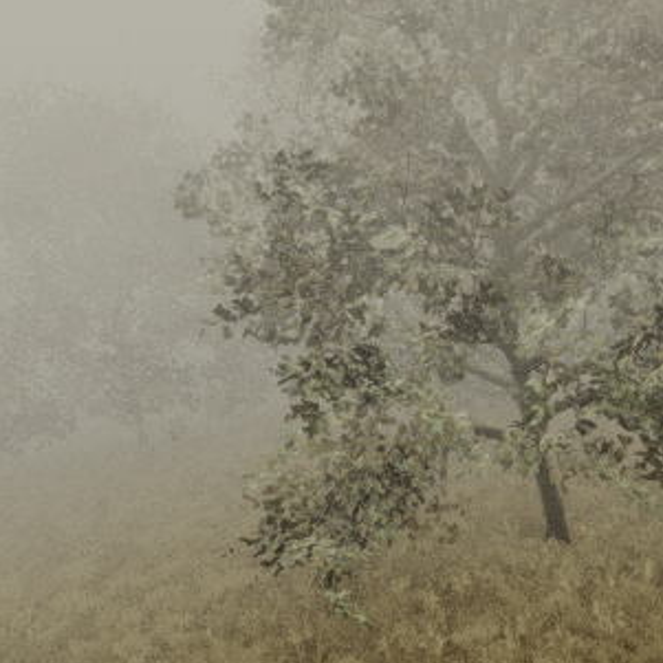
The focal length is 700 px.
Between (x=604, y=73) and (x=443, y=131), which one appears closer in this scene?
(x=604, y=73)

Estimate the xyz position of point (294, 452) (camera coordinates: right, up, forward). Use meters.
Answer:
(-0.49, -1.82, 11.21)

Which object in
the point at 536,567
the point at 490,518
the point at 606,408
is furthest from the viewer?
the point at 490,518

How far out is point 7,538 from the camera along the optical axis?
72.1 ft

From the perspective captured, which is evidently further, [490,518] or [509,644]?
[490,518]

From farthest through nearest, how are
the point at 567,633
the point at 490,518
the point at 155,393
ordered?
1. the point at 155,393
2. the point at 490,518
3. the point at 567,633

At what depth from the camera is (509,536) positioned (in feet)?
41.9

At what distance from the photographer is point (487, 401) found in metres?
27.5

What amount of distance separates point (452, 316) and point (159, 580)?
28.5 feet

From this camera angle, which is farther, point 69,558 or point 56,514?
point 56,514

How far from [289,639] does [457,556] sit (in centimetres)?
397

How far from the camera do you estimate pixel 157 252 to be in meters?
31.5

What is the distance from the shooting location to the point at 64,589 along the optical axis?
15.6 metres

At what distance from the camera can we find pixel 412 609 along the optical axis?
11.0 meters

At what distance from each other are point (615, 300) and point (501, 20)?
17.5 ft

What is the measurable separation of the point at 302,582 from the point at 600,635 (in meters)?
5.07

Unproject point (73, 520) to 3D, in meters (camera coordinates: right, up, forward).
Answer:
(-7.01, -5.18, 21.36)

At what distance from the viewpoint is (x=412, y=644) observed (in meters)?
9.47

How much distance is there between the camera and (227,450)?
2989 centimetres

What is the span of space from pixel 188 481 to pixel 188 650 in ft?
43.4

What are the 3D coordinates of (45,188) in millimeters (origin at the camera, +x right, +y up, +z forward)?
(-12065, 6331, 31760)

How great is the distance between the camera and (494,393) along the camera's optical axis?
26.1 metres
